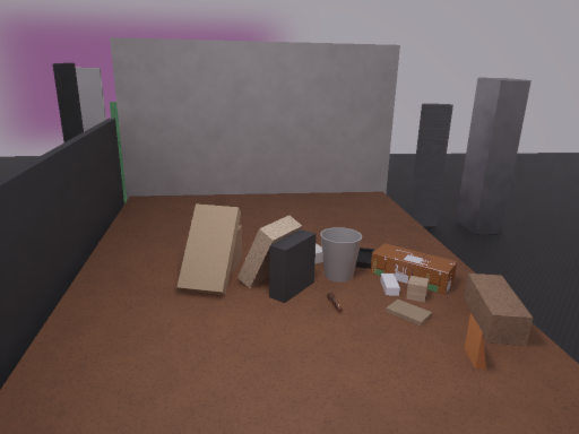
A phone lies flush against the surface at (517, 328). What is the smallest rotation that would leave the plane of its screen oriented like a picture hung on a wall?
0°.
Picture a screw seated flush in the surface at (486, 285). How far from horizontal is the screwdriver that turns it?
90°.
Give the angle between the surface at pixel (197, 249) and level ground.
48°.
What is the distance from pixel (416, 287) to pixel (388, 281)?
0.064 m.
